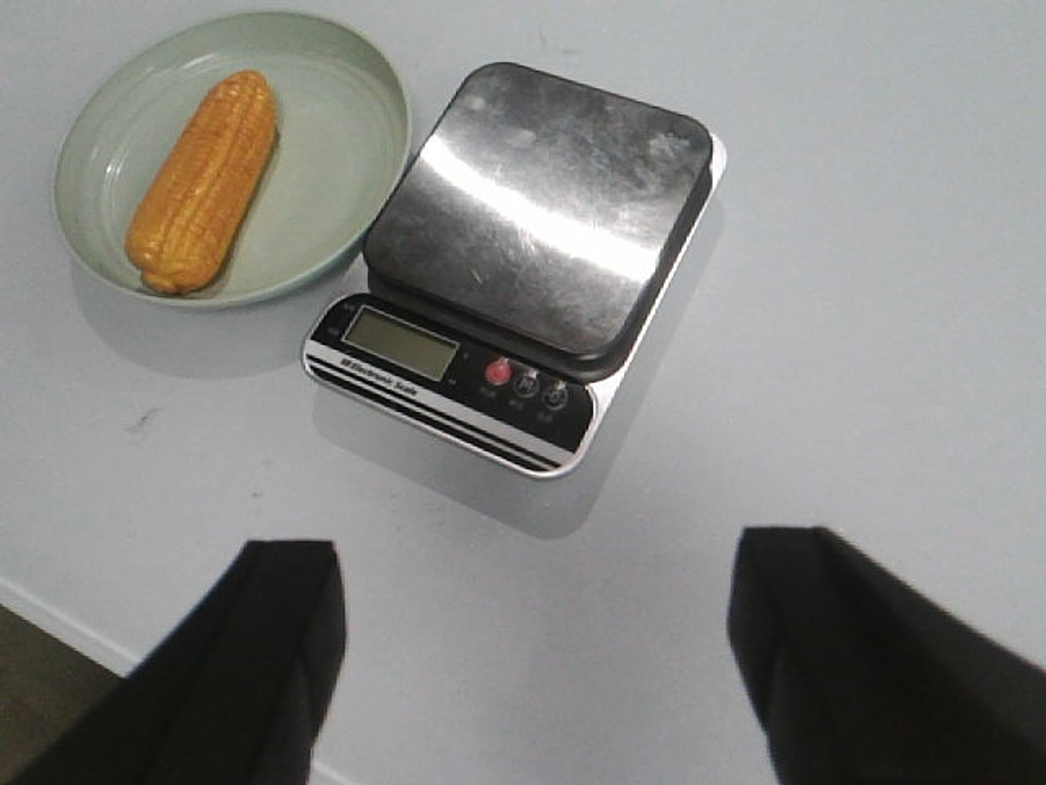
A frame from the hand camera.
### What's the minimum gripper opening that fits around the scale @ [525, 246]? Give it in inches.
Approximately 5.6 inches

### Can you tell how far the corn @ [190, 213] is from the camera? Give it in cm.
Approximately 40.1 centimetres

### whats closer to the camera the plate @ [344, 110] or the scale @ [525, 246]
The scale

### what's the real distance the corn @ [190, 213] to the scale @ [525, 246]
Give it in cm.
Approximately 16.8 centimetres

